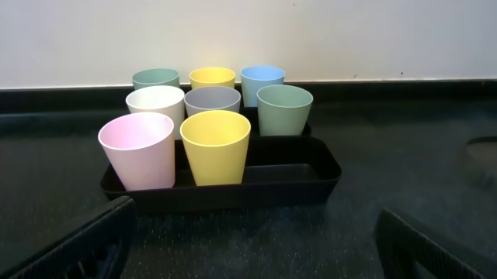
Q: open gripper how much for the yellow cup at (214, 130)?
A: about 0.061 meters
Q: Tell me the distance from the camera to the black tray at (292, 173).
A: about 0.339 meters
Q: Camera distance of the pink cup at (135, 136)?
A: about 0.289 meters
